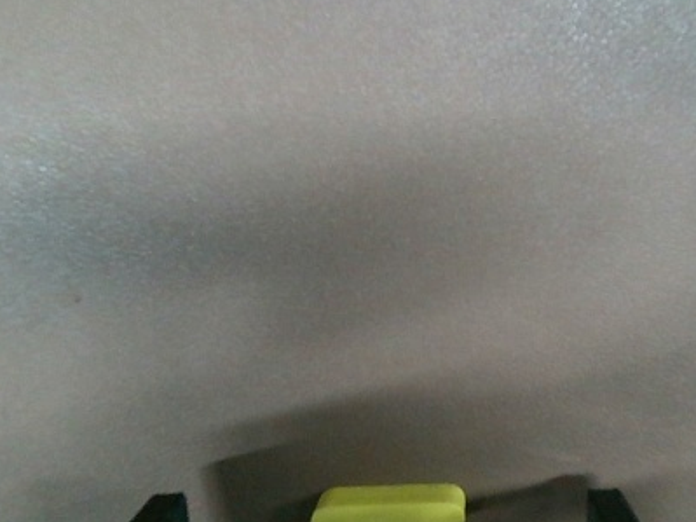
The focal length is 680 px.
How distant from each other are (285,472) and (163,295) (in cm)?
4.8

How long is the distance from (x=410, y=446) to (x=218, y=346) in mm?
48

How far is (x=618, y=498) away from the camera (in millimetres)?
135

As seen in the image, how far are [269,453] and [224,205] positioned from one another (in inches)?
2.23

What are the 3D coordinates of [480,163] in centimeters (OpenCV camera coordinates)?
(2.7, -2.0, 13.4)

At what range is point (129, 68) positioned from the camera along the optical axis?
0.460 feet

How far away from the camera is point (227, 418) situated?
0.155 m

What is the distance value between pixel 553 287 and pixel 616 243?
1.6 centimetres

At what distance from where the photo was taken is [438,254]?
0.459 feet

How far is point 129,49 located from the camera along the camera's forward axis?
139 millimetres

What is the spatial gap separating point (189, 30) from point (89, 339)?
0.070 m

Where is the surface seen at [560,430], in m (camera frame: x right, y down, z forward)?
(0.047, 0.038, 0.145)

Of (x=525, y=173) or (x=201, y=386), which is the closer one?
(x=525, y=173)

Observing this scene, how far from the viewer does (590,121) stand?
0.424ft

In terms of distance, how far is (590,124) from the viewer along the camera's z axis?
0.130 meters

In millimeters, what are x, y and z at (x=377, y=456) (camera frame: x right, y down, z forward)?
(7, 44, 152)

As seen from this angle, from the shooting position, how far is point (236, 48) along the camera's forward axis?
0.136m

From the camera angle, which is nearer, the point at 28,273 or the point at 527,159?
the point at 527,159

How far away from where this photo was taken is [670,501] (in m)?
0.145

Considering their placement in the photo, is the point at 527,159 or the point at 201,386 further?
the point at 201,386

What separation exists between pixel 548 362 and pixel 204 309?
7.5 centimetres
